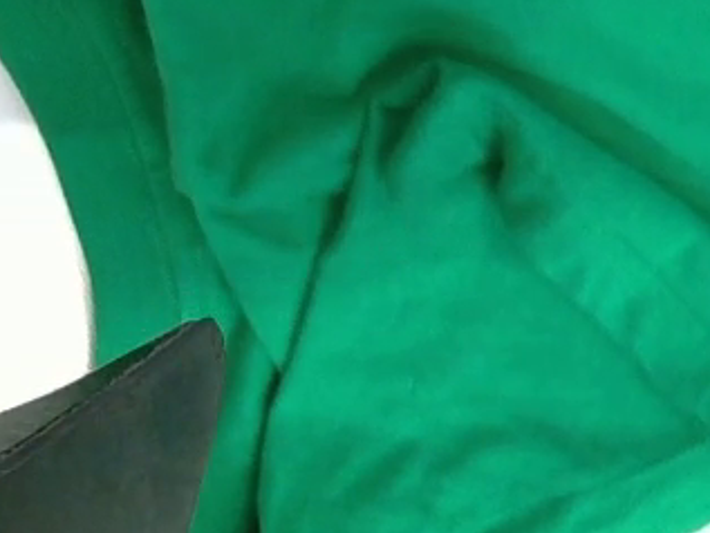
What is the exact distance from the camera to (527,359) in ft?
0.787

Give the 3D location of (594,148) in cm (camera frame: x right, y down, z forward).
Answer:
(6.0, -2.9, 21.4)

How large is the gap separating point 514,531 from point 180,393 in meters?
0.150

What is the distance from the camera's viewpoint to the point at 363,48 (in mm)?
196

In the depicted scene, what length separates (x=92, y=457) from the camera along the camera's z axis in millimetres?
107

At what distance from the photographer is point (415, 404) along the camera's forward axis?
0.236 metres

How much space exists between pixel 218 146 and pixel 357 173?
0.032m

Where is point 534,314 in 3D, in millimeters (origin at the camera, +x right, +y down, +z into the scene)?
(48, 13, 235)

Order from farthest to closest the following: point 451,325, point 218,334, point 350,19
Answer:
point 451,325 > point 350,19 > point 218,334

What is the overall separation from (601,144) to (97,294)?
0.415 feet

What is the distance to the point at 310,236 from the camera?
0.695 feet

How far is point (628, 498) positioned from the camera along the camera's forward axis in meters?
0.255

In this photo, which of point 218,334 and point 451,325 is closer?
point 218,334

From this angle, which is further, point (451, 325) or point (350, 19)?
point (451, 325)

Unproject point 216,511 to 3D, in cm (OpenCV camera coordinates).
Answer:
(-3.5, 6.3, 23.7)

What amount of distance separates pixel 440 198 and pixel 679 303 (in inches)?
2.99

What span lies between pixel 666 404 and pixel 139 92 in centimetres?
16.7

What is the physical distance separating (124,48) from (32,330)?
0.071m

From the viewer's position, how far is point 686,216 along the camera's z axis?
0.741ft

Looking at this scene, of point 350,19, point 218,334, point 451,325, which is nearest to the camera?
point 218,334

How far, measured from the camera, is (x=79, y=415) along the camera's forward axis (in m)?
0.106

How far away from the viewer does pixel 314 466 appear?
234 millimetres

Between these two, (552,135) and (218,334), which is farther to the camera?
(552,135)
